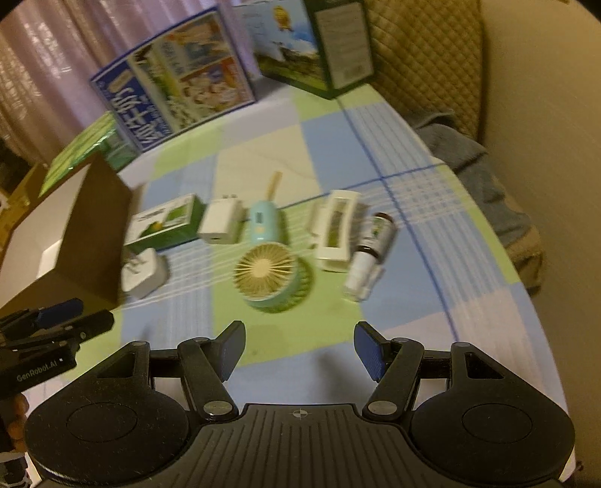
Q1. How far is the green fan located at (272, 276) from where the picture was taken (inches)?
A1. 9.9 inches

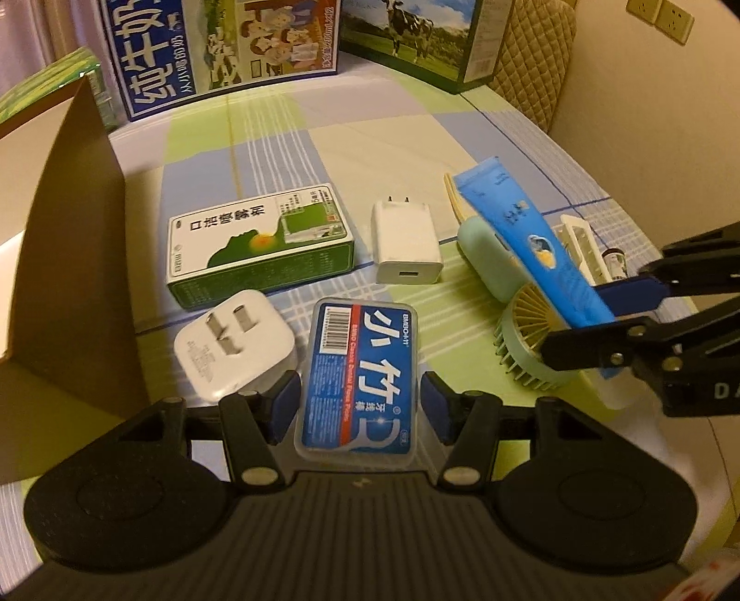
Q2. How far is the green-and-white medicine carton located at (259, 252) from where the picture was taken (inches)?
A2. 7.5 inches

